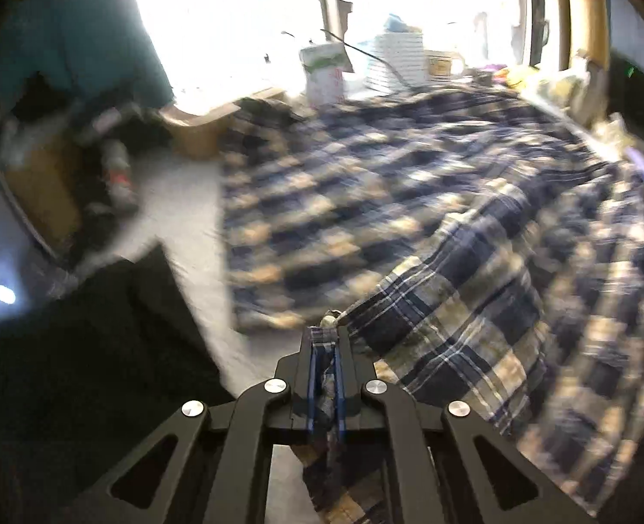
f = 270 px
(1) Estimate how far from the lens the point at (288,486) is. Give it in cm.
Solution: 8.8 cm
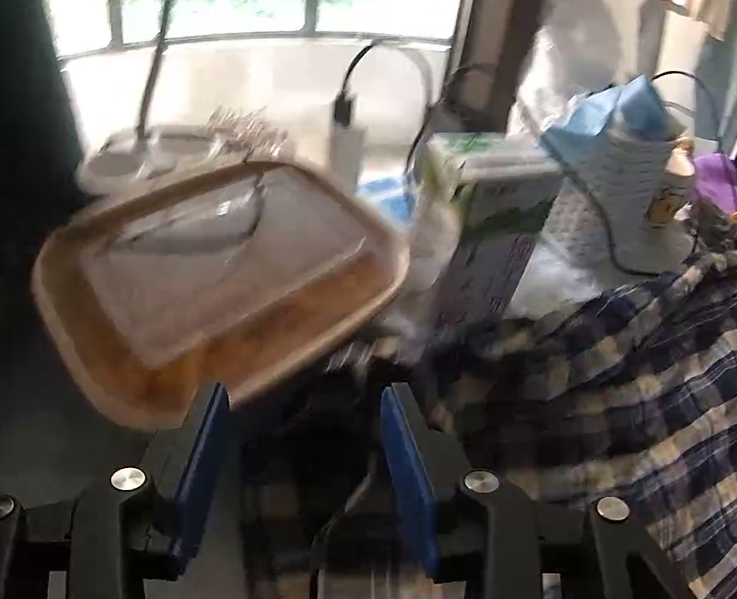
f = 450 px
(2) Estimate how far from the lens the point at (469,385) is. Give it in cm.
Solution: 22.8 cm
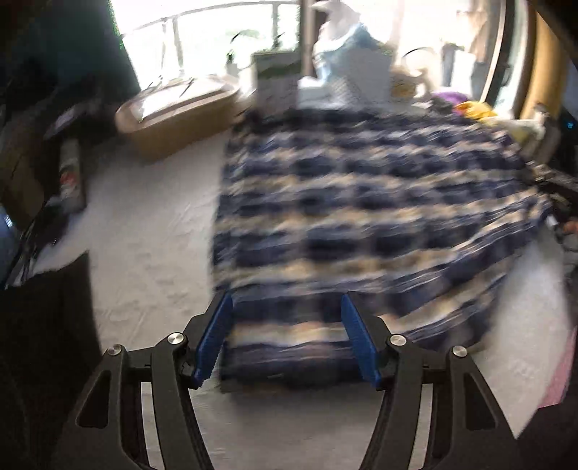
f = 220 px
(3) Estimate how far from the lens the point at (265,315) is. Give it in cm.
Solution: 12.3 cm
